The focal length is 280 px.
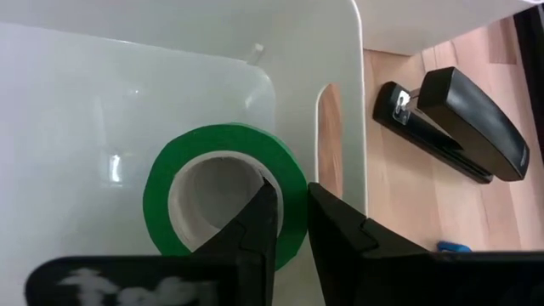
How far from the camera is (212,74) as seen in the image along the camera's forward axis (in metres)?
0.168

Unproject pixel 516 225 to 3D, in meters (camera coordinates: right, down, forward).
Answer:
(0.216, 0.063, 0.240)

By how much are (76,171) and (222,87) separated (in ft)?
0.296

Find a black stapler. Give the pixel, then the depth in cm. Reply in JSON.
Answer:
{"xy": [450, 124], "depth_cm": 17.5}

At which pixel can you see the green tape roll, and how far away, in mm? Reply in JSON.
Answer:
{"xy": [224, 200], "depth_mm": 149}

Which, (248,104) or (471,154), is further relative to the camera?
(471,154)

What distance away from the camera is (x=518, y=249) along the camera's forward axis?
0.239 m

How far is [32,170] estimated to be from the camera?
13.5 centimetres

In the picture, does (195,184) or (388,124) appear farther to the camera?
(388,124)

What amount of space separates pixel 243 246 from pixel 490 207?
0.259 m

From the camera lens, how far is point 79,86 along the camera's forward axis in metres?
0.144

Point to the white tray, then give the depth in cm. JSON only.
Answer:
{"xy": [102, 93], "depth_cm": 14.8}

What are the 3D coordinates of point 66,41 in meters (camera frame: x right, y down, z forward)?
(-0.108, -0.060, 0.144)

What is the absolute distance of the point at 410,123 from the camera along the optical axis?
0.203 m

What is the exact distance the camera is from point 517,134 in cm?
19.1

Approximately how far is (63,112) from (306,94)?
12.6 centimetres

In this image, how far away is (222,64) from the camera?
0.559 ft

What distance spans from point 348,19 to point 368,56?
0.108 metres

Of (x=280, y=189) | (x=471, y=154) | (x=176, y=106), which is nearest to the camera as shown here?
(x=280, y=189)

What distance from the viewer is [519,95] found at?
0.260 metres
